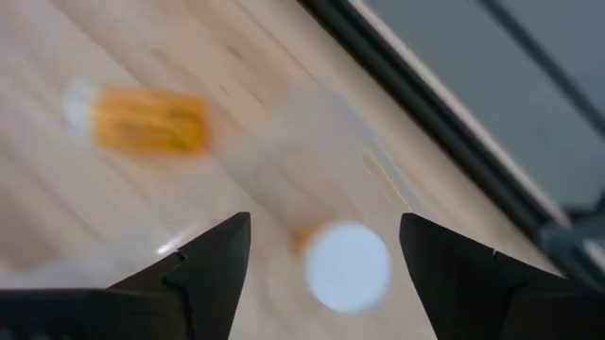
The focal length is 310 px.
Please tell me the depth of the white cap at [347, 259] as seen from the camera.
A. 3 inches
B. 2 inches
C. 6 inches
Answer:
C
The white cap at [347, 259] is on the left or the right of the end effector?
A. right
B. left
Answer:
A
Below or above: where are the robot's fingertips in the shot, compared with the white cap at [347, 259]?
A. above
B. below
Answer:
A
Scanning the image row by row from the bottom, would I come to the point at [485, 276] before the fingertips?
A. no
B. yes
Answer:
B
